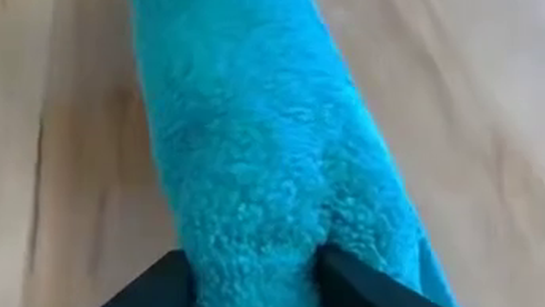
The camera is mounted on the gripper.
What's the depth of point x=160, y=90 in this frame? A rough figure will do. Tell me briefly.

Maybe 133 mm.

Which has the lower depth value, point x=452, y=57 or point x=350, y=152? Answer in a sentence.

The nearer one is point x=350, y=152.

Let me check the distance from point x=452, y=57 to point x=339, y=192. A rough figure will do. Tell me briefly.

Roughly 75 mm.

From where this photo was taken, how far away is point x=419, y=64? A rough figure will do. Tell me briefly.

Looks like 162 mm.

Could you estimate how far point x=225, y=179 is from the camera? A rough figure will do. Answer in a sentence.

I'd estimate 111 mm.

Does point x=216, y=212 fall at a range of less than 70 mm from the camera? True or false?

false

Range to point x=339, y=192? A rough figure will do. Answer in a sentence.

I'd estimate 111 mm.

